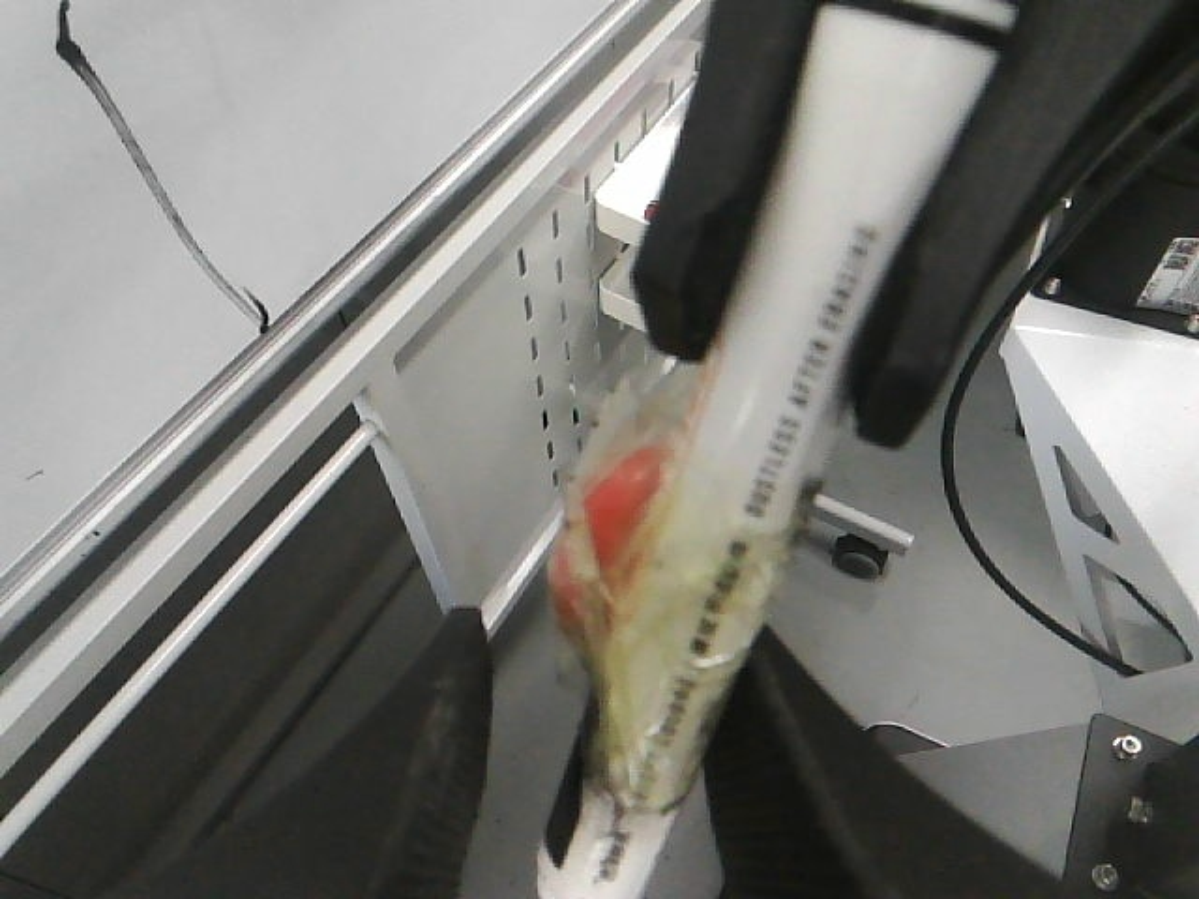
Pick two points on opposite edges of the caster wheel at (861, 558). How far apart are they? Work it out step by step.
Physical size ~ 7.1 cm
Endpoints: (833, 545), (884, 570)
Size in pixels = sqrt((884 - 833)**2 + (570 - 545)**2) = 57 px
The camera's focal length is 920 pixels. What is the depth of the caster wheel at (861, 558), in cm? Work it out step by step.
Depth = focal length * physical size / size in pixels = 920 * 7.1 / 57 = 114.6 cm
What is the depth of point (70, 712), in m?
0.386
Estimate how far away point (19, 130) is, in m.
0.273
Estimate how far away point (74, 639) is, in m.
0.368
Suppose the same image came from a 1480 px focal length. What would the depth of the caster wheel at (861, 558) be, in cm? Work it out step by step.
Depth = focal length * physical size / size in pixels = 1480 * 7.1 / 57 = 184.4 cm
